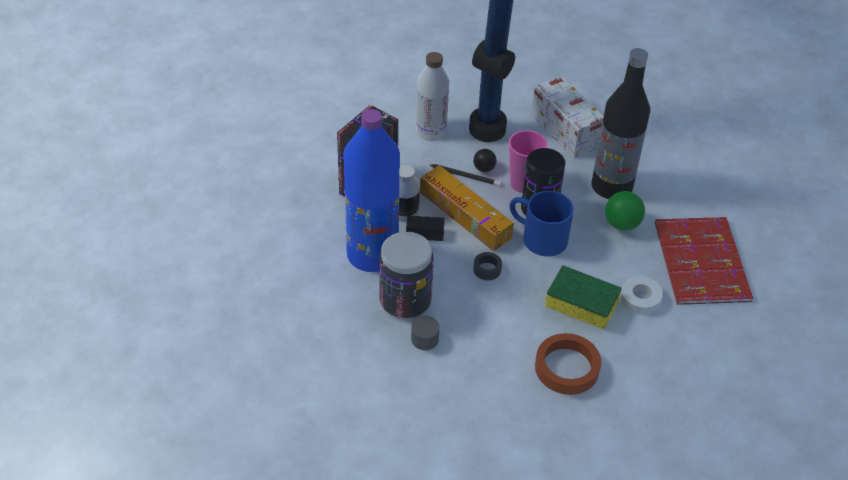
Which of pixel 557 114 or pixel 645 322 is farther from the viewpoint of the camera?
pixel 557 114

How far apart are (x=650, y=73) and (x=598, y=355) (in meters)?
0.743

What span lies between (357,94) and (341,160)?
292 millimetres

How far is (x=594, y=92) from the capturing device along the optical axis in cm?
232.0

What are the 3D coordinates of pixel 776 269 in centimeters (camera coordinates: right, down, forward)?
(60.1, 5.0, 202.0)

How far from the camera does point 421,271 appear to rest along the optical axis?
1.853 meters

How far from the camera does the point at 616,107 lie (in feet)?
6.512

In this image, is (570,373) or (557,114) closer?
(570,373)

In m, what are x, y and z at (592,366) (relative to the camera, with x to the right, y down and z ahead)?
(0.262, 0.197, 1.842)

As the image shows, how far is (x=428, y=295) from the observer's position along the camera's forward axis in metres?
1.910

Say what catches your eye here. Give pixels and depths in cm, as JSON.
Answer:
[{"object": "sponge", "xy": [583, 297], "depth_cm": 191.8}, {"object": "ball", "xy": [484, 160], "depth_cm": 212.9}]

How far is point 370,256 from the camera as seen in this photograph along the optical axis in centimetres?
196.2

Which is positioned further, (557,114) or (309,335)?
(557,114)

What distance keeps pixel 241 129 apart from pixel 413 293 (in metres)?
0.556

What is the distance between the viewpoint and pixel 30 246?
79.12 inches

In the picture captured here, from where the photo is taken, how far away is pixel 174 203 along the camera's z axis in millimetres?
2087

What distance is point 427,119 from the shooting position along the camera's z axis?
217.4 centimetres

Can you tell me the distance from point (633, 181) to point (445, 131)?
1.192 ft
